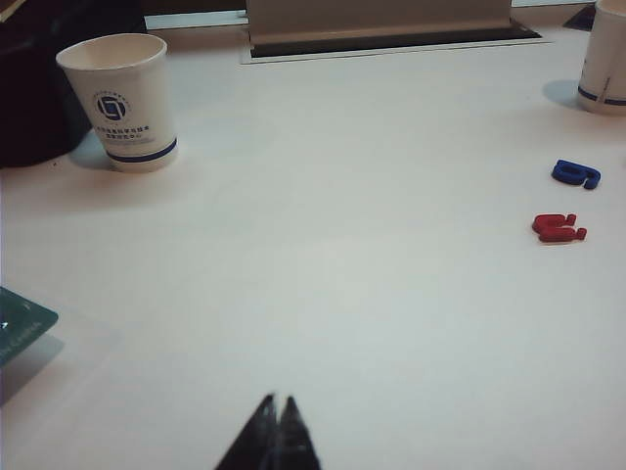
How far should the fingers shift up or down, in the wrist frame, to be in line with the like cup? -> The TCP, moving up or down in the tool frame to center on the like cup, needs to go 1.4 centimeters up.
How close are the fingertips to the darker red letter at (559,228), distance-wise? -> The Euclidean distance from the gripper fingertips to the darker red letter at (559,228) is 25.1 centimeters.
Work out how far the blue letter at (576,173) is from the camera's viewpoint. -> Measured from the camera, the blue letter at (576,173) is 33.4 centimeters away.
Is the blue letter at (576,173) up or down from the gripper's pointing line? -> In the tool frame, the vertical direction toward the blue letter at (576,173) is down.
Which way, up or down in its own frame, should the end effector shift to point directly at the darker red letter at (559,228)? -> For pointing at the darker red letter at (559,228), the required vertical shift in the gripper frame is down.
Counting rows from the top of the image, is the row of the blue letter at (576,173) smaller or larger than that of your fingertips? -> The row number is smaller for the blue letter at (576,173).
